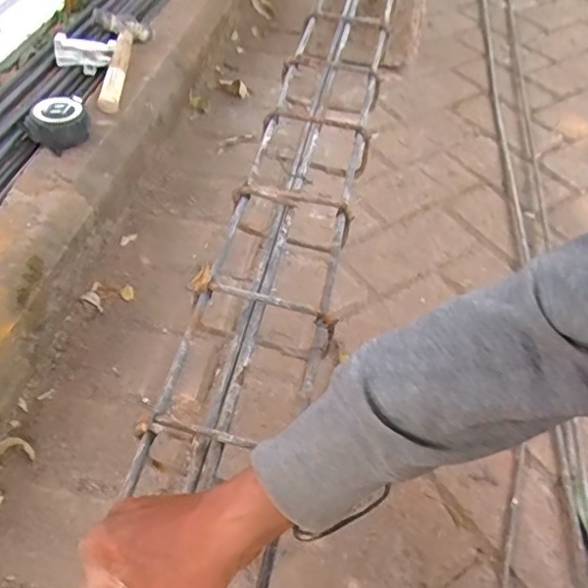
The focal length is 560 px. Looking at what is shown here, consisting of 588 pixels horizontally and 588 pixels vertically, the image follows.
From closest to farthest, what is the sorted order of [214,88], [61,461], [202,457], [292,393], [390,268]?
1. [202,457]
2. [61,461]
3. [292,393]
4. [390,268]
5. [214,88]

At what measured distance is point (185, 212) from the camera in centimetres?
85.1

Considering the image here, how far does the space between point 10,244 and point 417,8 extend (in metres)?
0.824

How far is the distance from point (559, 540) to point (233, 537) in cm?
39.7

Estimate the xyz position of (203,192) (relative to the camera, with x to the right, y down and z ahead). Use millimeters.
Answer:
(-142, -159, 879)

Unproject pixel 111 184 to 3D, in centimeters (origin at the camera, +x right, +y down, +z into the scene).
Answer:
(-24.6, -14.7, 75.4)

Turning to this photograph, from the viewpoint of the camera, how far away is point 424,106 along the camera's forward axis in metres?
1.047

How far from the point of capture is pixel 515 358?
11.82 inches

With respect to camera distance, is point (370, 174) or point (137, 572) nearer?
point (137, 572)

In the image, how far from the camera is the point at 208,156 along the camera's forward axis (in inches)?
36.78

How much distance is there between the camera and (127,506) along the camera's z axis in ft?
1.182

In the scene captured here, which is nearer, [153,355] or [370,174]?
[153,355]

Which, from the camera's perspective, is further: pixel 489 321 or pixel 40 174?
pixel 40 174

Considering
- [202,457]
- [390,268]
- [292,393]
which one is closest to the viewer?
[202,457]

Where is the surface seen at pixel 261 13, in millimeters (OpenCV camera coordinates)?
(-71, -610, 1218)

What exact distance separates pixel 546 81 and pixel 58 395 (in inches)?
41.55

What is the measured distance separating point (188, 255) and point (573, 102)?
0.813m

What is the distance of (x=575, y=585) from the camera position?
1.747ft

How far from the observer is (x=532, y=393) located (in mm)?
297

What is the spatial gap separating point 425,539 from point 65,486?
1.225 feet

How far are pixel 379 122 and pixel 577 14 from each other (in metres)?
0.704

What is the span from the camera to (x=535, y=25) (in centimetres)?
125.4

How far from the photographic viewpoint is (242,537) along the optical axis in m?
0.319
